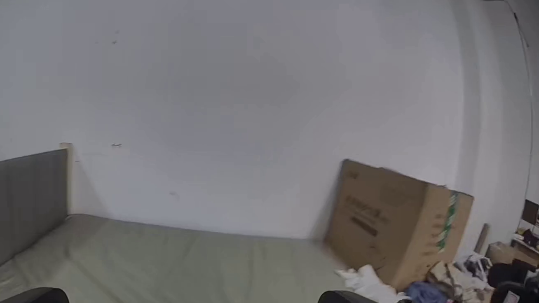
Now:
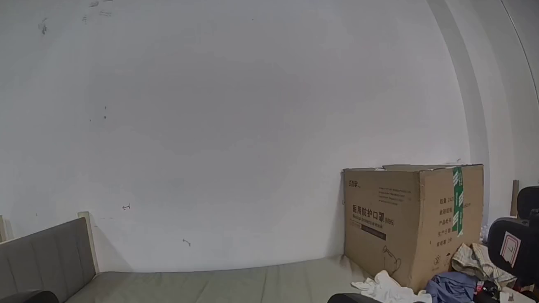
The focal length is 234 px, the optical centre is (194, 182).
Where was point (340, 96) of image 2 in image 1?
[360, 90]
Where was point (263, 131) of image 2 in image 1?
[280, 100]
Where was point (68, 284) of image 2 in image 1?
[39, 224]
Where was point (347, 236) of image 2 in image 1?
[333, 224]
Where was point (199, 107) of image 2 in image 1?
[220, 56]
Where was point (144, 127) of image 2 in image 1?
[155, 62]
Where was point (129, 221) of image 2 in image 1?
[116, 162]
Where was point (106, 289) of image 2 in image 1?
[81, 235]
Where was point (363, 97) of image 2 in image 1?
[379, 98]
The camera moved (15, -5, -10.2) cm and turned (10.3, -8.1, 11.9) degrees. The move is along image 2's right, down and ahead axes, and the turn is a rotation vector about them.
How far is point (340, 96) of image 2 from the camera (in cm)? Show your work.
Same point in image 1: (360, 90)
Lens distortion: too large to triangulate
Depth by eye ≈ 114.2 cm
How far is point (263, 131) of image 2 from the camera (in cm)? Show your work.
Same point in image 1: (280, 100)
Lens distortion: too large to triangulate
Depth by eye ≈ 121.4 cm
